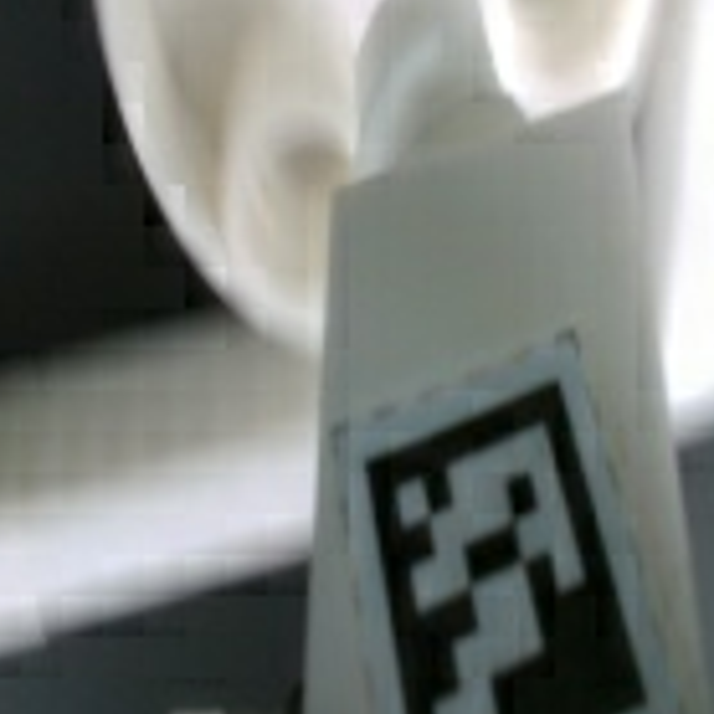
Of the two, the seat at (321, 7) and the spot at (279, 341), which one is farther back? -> The spot at (279, 341)
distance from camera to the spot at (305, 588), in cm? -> 24.9 centimetres
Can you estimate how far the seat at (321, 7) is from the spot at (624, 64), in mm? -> 64 millimetres
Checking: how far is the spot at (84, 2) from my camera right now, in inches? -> 6.9 inches
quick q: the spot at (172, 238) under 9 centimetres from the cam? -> No
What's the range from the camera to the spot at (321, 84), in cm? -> 16.4 centimetres
